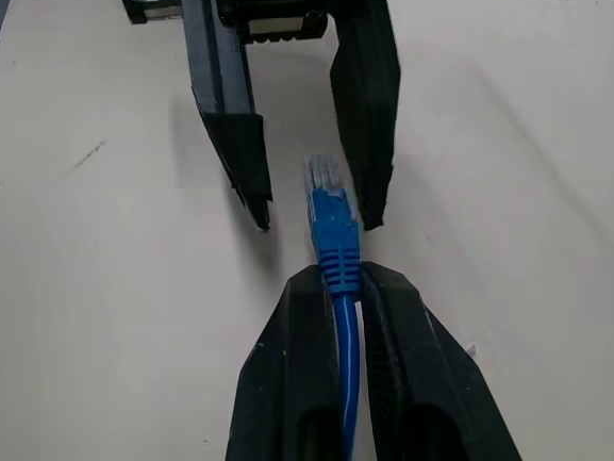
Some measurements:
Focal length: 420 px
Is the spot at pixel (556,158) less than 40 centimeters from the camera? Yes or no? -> yes
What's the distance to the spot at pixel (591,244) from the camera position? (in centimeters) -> about 17.6 centimeters
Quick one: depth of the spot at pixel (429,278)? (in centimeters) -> about 15.3 centimeters
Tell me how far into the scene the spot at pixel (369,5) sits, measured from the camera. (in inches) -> about 4.6 inches
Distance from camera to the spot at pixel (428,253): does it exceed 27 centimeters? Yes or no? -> no
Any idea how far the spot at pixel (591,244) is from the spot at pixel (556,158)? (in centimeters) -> about 4.7 centimeters
